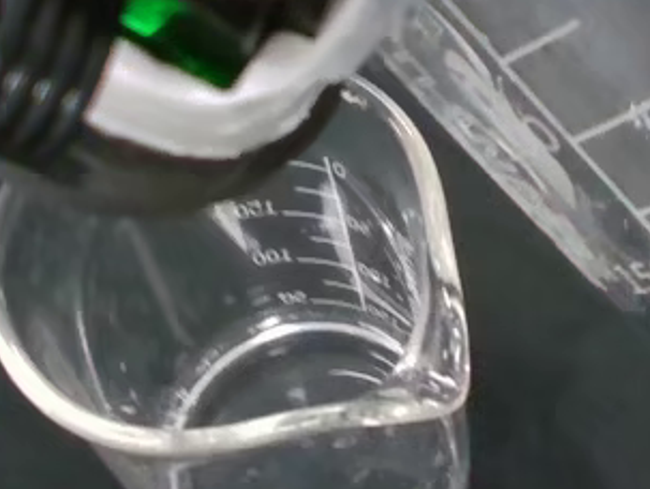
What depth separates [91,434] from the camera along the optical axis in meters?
0.176

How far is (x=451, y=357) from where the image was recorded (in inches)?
7.17

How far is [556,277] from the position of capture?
29.2 cm

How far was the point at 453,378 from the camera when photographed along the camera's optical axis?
181 millimetres

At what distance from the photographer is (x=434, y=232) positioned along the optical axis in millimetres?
185

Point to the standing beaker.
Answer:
(269, 425)

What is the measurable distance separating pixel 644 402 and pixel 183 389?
3.86 inches

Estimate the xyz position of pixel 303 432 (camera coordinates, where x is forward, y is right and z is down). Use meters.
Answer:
(0.171, -0.003, 0.025)

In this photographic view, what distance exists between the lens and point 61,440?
287 millimetres

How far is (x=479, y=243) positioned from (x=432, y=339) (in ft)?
0.389

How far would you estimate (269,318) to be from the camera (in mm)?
275

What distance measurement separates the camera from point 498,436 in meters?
0.274

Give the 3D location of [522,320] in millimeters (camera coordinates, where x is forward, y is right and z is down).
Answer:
(288, 44, 17)

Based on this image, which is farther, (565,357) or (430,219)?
(565,357)

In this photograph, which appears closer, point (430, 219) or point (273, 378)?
point (430, 219)
